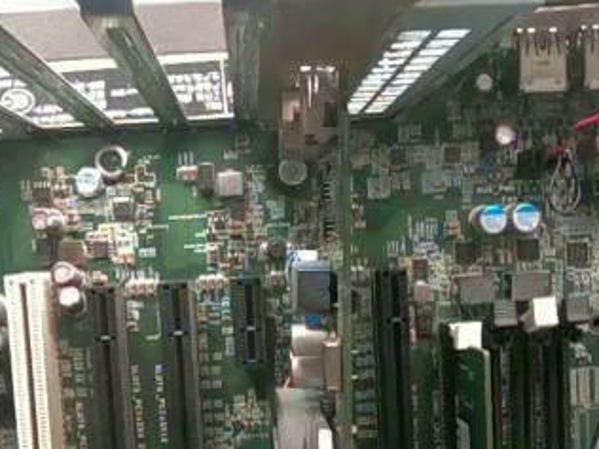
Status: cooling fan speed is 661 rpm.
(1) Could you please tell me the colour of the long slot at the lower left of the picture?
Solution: The long slot at the lower left is off-white.
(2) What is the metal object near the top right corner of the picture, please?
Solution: A metal connector port
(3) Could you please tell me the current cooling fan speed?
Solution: The cooling fan speed is 661 rpm.
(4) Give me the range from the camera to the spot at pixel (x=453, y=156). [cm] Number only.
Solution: 22
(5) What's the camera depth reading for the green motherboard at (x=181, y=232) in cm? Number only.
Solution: 22
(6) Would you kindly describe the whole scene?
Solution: The photo shows a close view of the inside of a computer, with a circuit board full of small electronic components. Several long expansion slots run along the lower part, and metal brackets and connectors line the top edge.
